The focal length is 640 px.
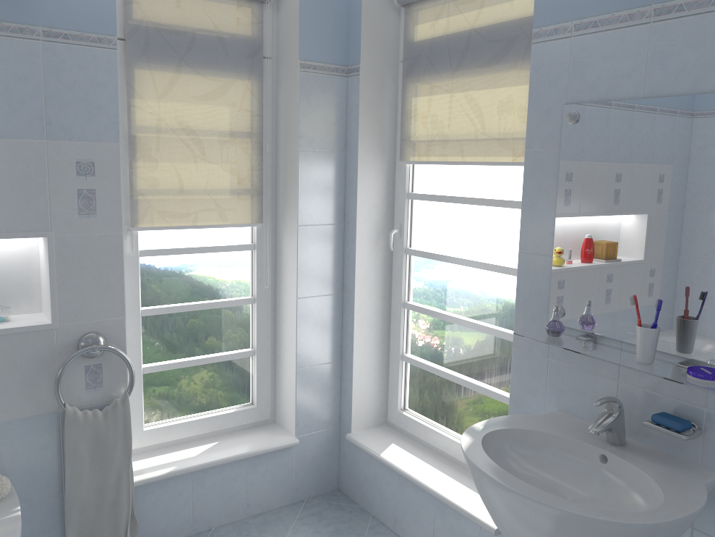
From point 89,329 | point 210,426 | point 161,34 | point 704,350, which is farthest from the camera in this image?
point 210,426

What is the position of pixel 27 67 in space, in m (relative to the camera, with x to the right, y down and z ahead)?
(-1.13, -0.69, 2.19)

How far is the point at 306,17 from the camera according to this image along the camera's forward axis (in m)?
2.75

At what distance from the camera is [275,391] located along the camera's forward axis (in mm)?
3170

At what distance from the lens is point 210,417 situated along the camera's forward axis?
2973mm

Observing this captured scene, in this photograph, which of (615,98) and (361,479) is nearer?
(615,98)

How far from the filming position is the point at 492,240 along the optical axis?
2.53 meters

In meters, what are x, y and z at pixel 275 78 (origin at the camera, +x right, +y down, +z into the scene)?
(-0.38, -0.87, 2.93)

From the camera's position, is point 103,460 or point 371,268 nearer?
point 103,460

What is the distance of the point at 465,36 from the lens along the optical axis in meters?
2.53

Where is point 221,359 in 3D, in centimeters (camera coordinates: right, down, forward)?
(-63, 42, 297)

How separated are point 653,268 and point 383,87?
1.58 metres

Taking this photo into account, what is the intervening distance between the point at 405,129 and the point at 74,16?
1385 mm

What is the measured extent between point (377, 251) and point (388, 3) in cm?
112

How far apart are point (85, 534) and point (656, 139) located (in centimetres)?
242

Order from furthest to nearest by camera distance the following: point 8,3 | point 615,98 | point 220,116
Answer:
point 220,116, point 8,3, point 615,98

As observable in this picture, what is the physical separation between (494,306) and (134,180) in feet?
5.05

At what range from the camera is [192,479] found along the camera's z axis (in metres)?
2.76

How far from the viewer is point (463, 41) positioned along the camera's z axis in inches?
100.0

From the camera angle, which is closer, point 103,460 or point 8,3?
point 8,3

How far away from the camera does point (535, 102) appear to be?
6.74ft

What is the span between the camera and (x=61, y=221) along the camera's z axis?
232 centimetres

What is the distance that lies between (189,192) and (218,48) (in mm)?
625
